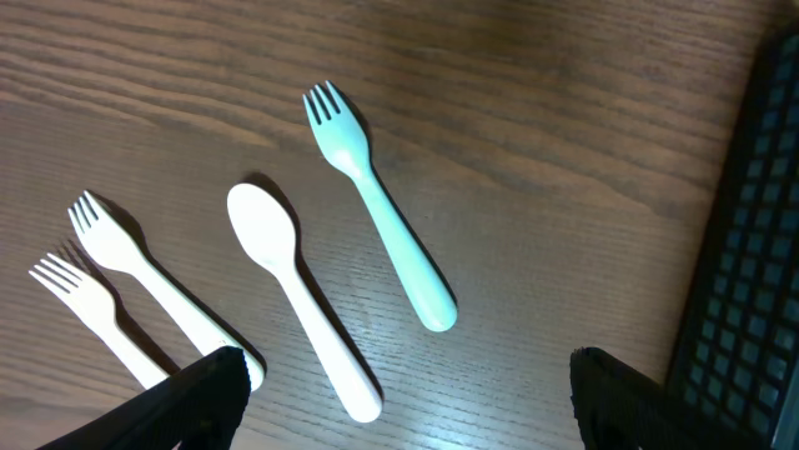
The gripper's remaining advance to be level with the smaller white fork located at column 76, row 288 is 13.6 cm.
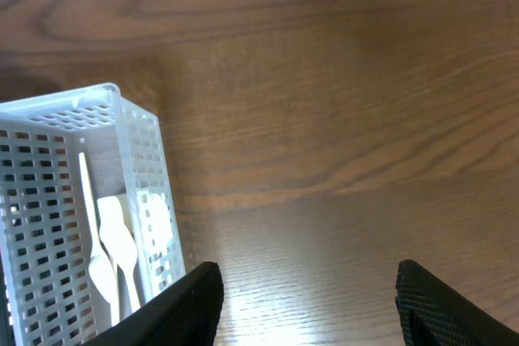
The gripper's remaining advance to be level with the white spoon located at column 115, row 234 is 20.3 cm.
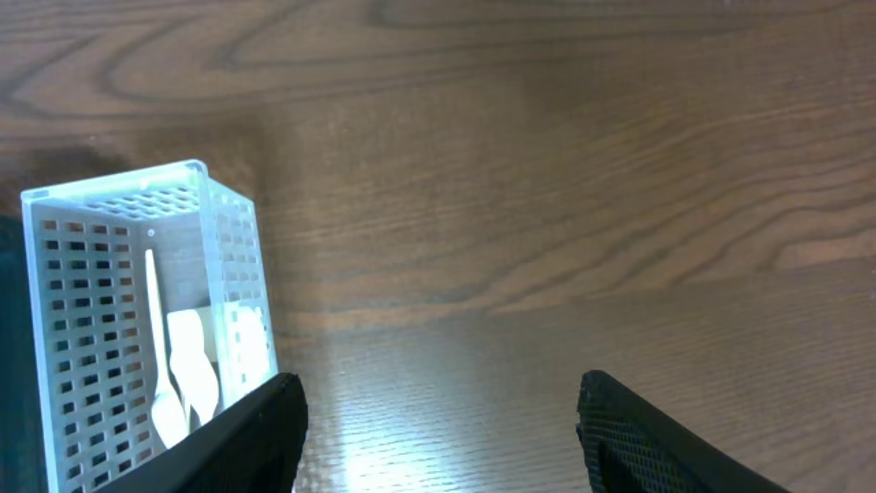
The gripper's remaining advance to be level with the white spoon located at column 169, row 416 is 18.5 cm.
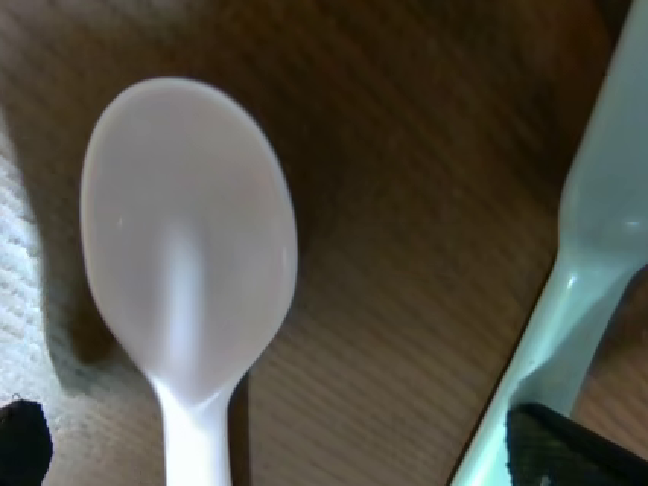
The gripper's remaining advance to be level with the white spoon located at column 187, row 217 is 0.6 cm.
